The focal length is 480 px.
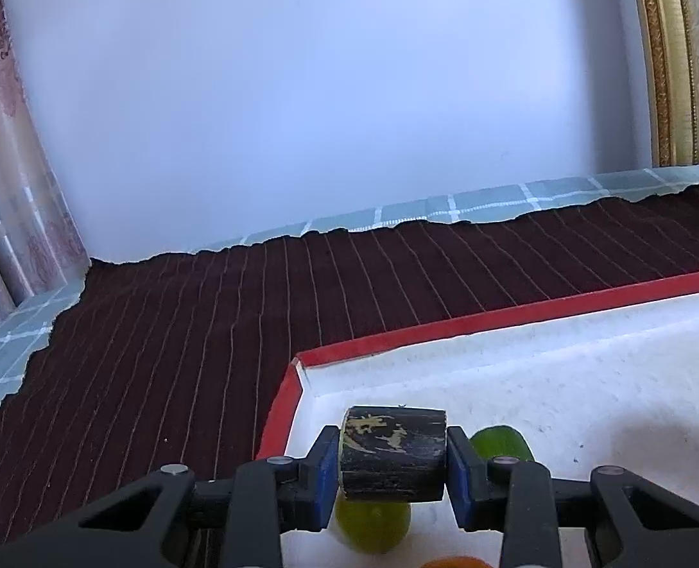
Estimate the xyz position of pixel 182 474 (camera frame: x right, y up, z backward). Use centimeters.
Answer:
(-3.7, -4.0, -9.3)

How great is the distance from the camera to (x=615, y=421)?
0.709 ft

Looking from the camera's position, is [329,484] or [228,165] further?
[228,165]

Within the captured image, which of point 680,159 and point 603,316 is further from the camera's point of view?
point 680,159

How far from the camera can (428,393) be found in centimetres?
27.6

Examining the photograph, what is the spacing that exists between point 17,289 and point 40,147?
0.337 m

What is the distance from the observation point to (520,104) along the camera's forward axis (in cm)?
72.7

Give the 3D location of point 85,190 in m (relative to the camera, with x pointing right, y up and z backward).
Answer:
(-0.620, 0.228, -0.993)

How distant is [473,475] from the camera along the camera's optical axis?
10.0cm

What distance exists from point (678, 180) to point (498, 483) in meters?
0.567

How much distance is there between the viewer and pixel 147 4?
76.0 centimetres

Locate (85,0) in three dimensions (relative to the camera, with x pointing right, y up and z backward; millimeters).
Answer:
(-567, 604, -769)

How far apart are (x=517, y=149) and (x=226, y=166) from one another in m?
0.541

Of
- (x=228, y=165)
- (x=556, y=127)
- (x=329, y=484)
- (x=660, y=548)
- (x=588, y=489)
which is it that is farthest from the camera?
(x=228, y=165)

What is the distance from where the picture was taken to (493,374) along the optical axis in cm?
27.5

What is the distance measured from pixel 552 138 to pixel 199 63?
0.651 m

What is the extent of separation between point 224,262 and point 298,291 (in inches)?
6.12

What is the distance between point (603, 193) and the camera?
19.48 inches

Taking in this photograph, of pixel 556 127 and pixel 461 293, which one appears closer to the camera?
pixel 461 293

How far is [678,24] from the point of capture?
49.6 cm

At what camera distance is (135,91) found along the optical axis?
85.7 centimetres

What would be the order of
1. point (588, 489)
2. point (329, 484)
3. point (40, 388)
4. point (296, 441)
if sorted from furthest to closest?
point (40, 388), point (296, 441), point (329, 484), point (588, 489)

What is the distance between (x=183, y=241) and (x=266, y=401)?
0.777 metres
